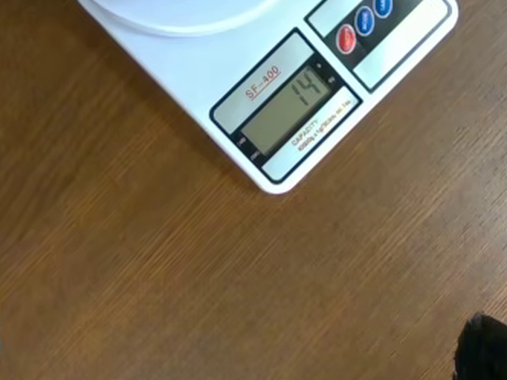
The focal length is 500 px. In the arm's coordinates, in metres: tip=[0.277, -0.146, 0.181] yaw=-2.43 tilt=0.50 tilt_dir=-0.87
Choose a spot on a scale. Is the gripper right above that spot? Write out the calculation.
Scale: pixel (292, 41)
Spot straight below the gripper: (227, 235)
Offset right in the picture ≈ 0.034 m
Offset up in the picture ≈ 0.107 m
Picture right, in the arm's axes = (cos(yaw), sin(yaw)) = (cos(-2.43), sin(-2.43)) = (-0.757, -0.653)
Picture up, in the arm's axes = (-sin(yaw), cos(yaw)) = (0.653, -0.757)
Move = offset right * picture right + offset up * picture up = 0.034 * (-0.757, -0.653) + 0.107 * (0.653, -0.757) = (0.044, -0.103) m
Goal = tip + move = (0.277, -0.146) + (0.044, -0.103) = (0.321, -0.249) m
Length of the move = sqrt(0.044^2 + (-0.103)^2) = 0.112 m
Lined up (within 0.02 m)? 0.112 >= 0.02, so no
